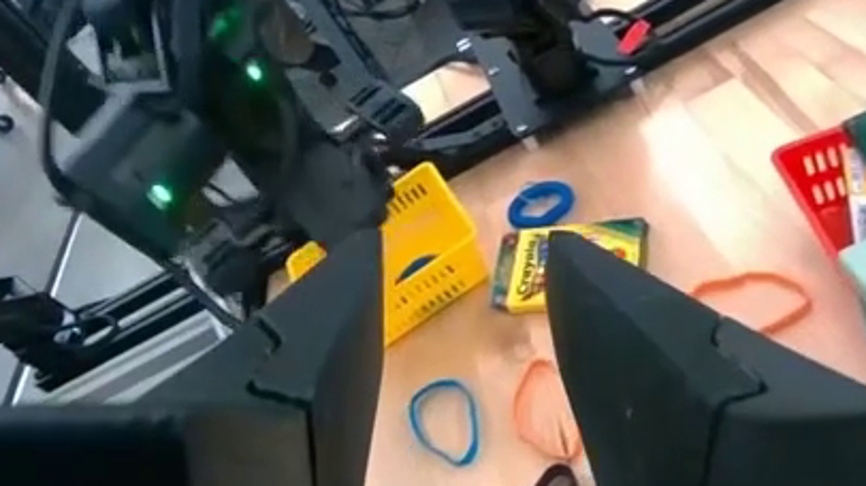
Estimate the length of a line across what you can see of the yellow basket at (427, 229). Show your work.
True size: about 12.8 cm
Edge pixels: (430, 165), (435, 312)
Size in the image = sqrt((435 - 430)^2 + (312 - 165)^2) = 147 px
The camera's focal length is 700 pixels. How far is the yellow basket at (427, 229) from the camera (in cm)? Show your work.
Depth = focal length * true size / size in the image = 700 * 12.8 / 147 = 61.0 cm
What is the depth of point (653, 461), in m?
0.072
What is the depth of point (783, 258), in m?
0.439
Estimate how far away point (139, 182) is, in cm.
33.9
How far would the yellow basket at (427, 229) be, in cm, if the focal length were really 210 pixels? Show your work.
Depth = focal length * true size / size in the image = 210 * 12.8 / 147 = 18.3 cm
